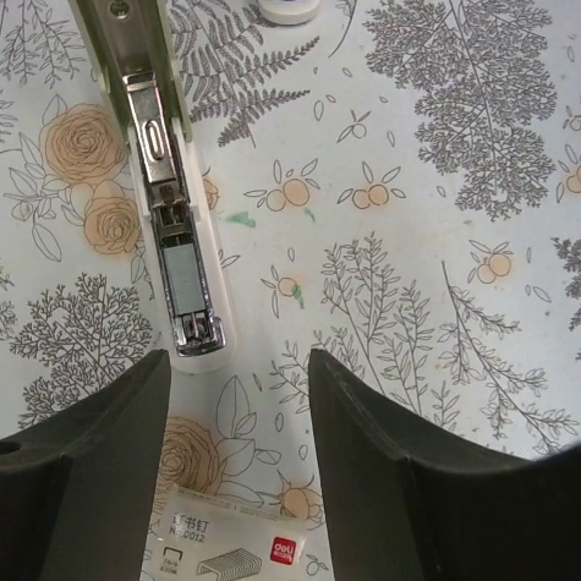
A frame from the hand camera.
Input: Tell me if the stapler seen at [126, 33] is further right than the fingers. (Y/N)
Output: N
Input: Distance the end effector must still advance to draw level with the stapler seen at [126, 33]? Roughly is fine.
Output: Looks like 9 centimeters.
